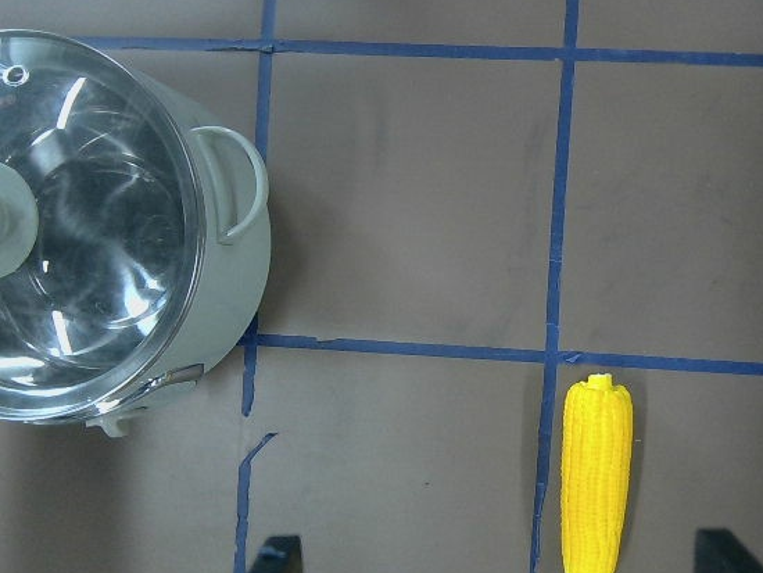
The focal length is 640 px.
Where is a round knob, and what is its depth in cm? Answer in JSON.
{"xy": [17, 199], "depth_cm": 35.9}
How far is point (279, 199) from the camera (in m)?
0.525
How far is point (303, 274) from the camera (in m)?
0.525
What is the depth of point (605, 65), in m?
0.504
